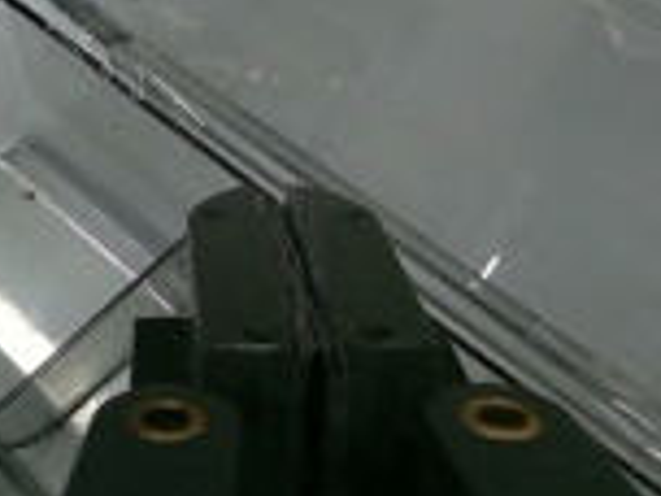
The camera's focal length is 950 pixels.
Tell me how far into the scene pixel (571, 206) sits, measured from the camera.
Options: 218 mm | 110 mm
218 mm

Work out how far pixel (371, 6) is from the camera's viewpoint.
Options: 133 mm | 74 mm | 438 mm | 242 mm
242 mm

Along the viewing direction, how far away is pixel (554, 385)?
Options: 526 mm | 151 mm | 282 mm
151 mm

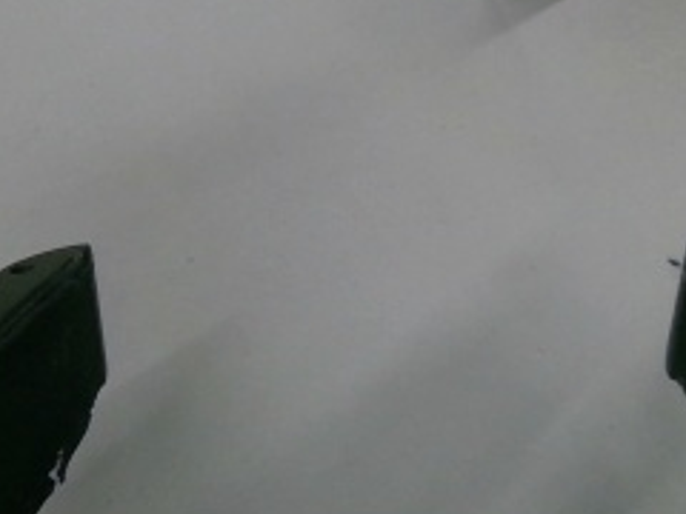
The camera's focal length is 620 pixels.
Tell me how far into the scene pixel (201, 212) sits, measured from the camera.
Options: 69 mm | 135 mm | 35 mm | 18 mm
135 mm

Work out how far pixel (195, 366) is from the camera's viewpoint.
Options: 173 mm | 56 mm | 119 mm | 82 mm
119 mm

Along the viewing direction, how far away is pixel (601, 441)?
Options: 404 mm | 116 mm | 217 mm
116 mm

